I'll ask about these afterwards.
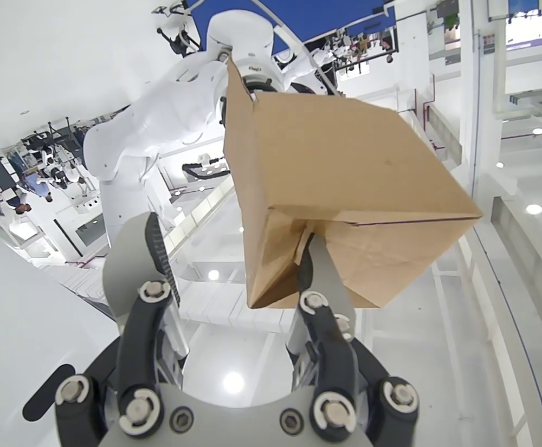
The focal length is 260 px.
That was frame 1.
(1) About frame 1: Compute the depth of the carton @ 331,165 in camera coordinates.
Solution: 0.11 m.
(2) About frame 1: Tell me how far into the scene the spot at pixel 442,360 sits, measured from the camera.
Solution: 4.90 m.
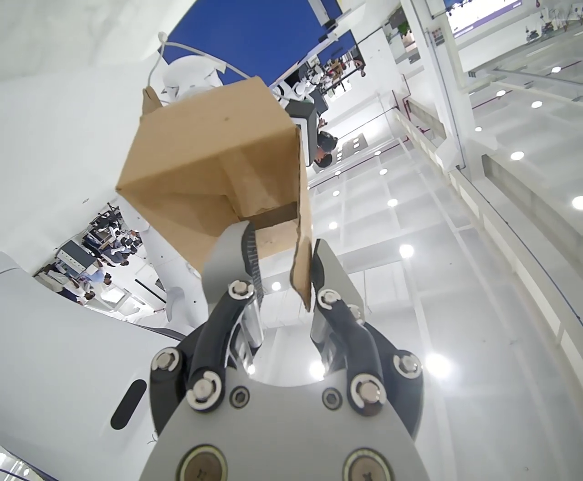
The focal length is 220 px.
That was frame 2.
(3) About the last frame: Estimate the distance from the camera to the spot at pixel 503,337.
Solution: 3.89 m.
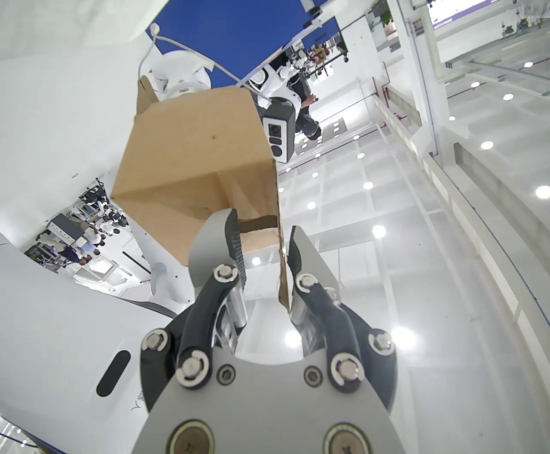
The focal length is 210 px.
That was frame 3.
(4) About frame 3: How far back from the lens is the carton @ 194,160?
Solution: 0.12 m.
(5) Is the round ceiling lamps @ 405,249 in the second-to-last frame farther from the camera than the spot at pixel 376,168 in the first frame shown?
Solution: Yep.
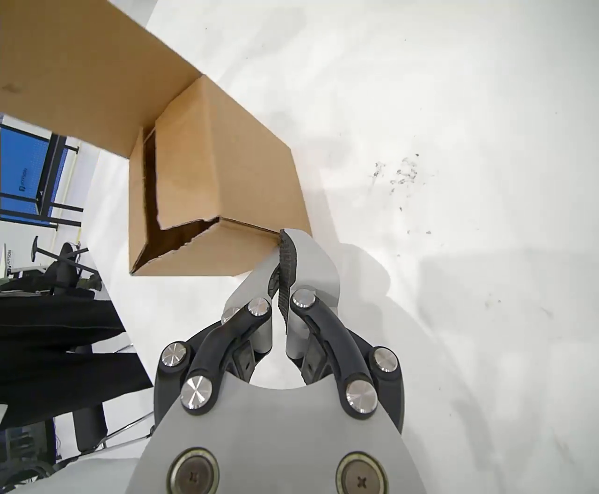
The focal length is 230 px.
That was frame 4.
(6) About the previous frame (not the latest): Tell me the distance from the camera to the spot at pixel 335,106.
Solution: 7.84 m.
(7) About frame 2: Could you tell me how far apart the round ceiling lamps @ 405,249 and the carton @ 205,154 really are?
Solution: 6.75 m.
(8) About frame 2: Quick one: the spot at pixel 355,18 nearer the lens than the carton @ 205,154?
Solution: Nope.
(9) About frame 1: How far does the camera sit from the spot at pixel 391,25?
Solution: 2.39 m.
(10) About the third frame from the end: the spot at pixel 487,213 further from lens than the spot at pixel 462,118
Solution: Nope.
